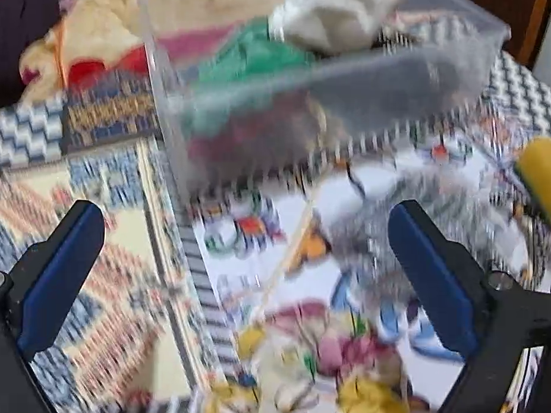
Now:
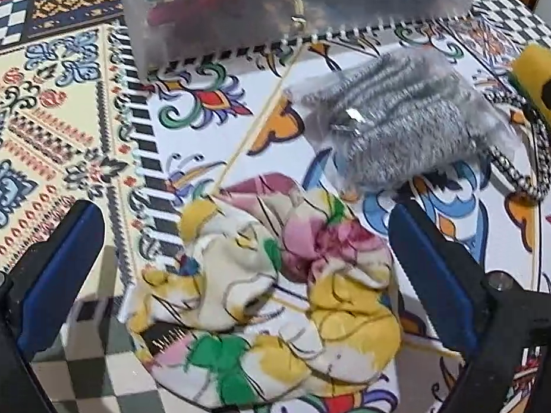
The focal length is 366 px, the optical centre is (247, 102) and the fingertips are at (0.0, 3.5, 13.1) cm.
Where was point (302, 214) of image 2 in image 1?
[332, 334]
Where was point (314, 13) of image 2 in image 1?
[336, 124]
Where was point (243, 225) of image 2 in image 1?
[288, 346]
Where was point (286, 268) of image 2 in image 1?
[320, 372]
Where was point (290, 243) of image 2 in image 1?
[324, 355]
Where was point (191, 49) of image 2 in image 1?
[227, 174]
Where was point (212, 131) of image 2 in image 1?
[254, 259]
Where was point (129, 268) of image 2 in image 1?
[194, 376]
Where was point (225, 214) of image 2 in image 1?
[273, 338]
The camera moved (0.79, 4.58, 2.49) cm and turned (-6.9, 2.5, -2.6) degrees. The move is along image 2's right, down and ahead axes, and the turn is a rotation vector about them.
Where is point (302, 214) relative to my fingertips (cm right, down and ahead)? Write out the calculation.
Same point in image 1: (332, 334)
Lens distortion: too large to triangulate
Estimated depth ≈ 11.6 cm
Right of the camera ≈ 1.8 cm
Down from the camera ≈ 3.7 cm
Offset = (right, down, depth) − fingertips = (1.8, 3.7, 11.6) − (0.0, 3.5, 13.1) = (1.8, 0.2, -1.5) cm
Would the fingertips close on that exact spot? yes
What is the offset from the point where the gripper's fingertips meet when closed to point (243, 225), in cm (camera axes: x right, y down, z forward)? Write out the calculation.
Same point in image 1: (288, 346)
Lens distortion: too large to triangulate
Estimated depth ≈ 11.3 cm
Right of the camera = (x − centre x) × depth / focal length = (243 − 247) × 11.3 / 366 = -0.1 cm
Down from the camera = (y − centre y) × depth / focal length = (225 − 102) × 11.3 / 366 = 3.8 cm
Offset = (right, down, depth) − fingertips = (-0.1, 3.8, 11.3) − (0.0, 3.5, 13.1) = (-0.1, 0.3, -1.8) cm
Would the fingertips close on that exact spot? yes
